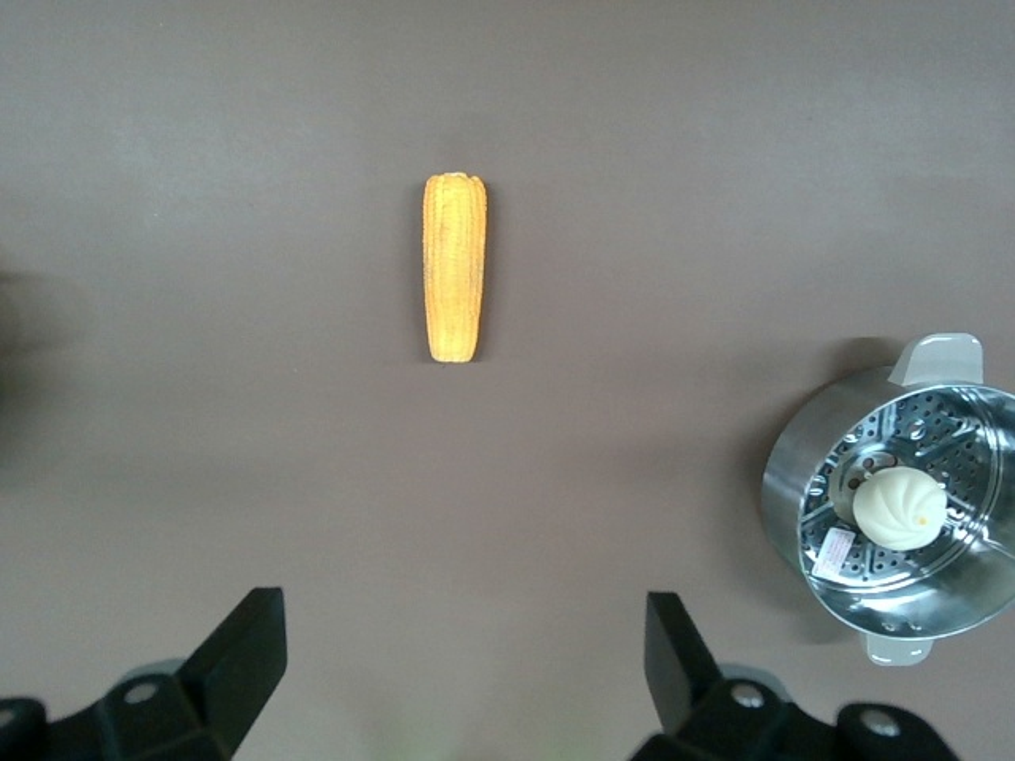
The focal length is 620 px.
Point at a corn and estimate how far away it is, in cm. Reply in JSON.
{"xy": [452, 197], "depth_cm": 48.1}
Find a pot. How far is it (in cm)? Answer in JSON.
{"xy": [925, 413], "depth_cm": 57.7}
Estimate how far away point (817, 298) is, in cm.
55.4
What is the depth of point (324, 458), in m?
0.576
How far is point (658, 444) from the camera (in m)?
0.583
